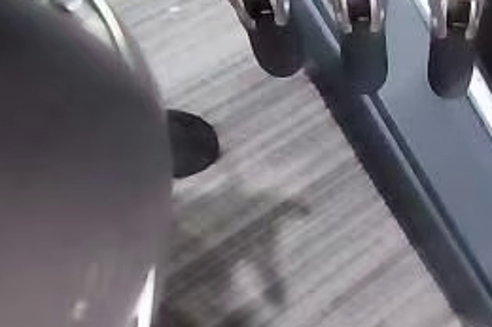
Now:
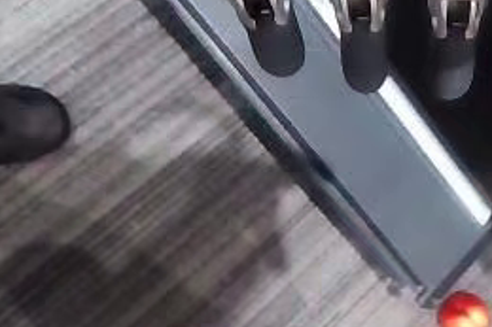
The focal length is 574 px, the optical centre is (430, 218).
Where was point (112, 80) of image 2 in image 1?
[258, 116]
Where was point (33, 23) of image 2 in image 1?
[201, 60]
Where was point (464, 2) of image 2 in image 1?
on the gripper
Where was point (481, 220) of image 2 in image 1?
out of view
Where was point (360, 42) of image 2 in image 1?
on the gripper
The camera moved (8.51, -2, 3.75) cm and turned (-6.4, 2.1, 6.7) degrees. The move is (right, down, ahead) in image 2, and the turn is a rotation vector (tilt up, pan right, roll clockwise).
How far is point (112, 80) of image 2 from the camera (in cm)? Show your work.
Same point in image 1: (258, 116)
Lens distortion: small
With the camera's turn undone = (258, 116) rotated by (6.4, -2.1, -6.7) degrees = (215, 70)
Shift in x = 215 - 112 = 103 px
Pixels from centre = 215 - 430 = -215 px
Depth = (focal length * move right - pixels from centre * move ahead) / shift = (574 * 8.51 - (-215) * 3.75) / 103 = (4884.74 - (-806.25)) / 103 = 5690.99 / 103 = 55.3 cm
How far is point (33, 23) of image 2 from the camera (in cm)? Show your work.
Same point in image 1: (201, 60)
Lens distortion: small
With the camera's turn undone = (201, 60) rotated by (6.4, -2.1, -6.7) degrees = (146, 17)
Shift in x = 146 - 33 = 113 px
Pixels from centre = 146 - 430 = -284 px
Depth = (focal length * move right - pixels from centre * move ahead) / shift = (574 * 8.51 - (-284) * 3.75) / 113 = (4884.74 - (-1065)) / 113 = 5949.74 / 113 = 52.7 cm
